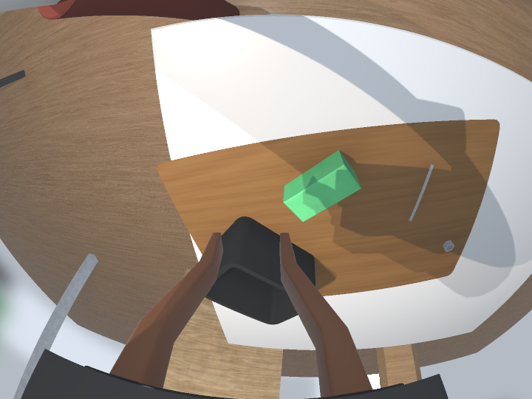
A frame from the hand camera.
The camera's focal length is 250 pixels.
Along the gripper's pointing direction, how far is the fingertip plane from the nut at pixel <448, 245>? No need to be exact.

approx. 13 cm

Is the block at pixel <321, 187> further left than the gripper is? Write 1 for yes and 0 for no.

0

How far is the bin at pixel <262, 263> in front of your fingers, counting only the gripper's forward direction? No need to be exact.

approx. 10 cm

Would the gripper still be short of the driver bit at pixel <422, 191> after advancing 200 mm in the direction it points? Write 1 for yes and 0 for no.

0

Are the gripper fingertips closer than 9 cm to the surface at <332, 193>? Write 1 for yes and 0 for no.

0

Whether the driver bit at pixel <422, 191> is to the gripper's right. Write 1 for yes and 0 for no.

1

